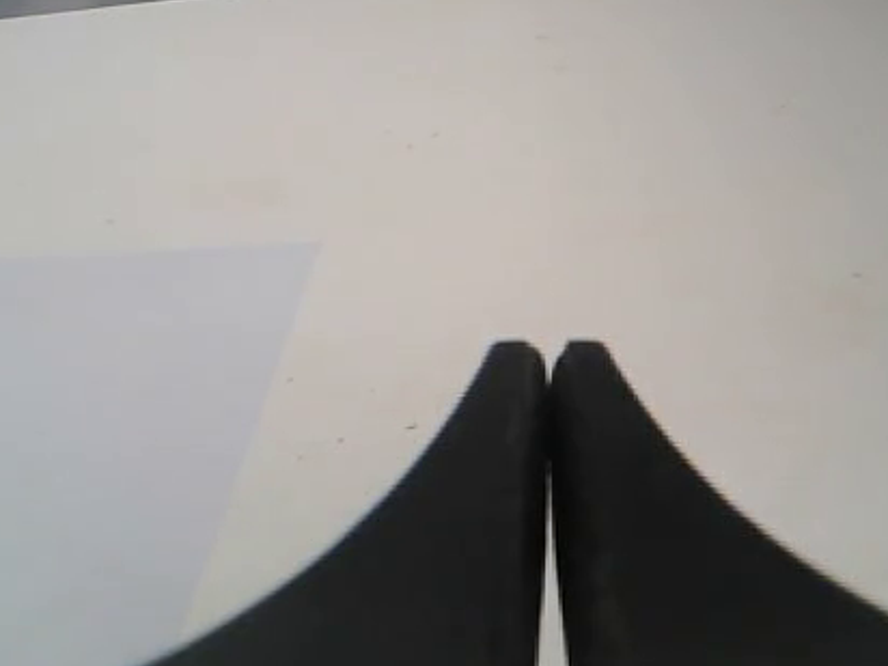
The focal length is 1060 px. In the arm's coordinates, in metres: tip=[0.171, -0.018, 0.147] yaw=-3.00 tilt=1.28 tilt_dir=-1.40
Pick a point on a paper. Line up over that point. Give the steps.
Paper: at (39, 445)
Where the gripper would land: below the image
Error right in the image ≈ -0.179 m
Error up in the image ≈ 0.159 m
Image right, in the arm's axes = (cos(yaw), sin(yaw)) = (cos(-3.00), sin(-3.00)) = (-0.990, -0.141)
Image up, in the arm's axes = (-sin(yaw), cos(yaw)) = (0.141, -0.990)
Move = error right × image right + error up × image up = -0.179 × (-0.990, -0.141) + 0.159 × (0.141, -0.990) = (0.200, -0.132) m
Target = tip + move = (0.171, -0.018) + (0.200, -0.132) = (0.371, -0.150) m
Length of the move = √(0.200² + (-0.132)²) = 0.240 m
Already lined up (within 0.02 m)? 0.240 ≥ 0.02, so no
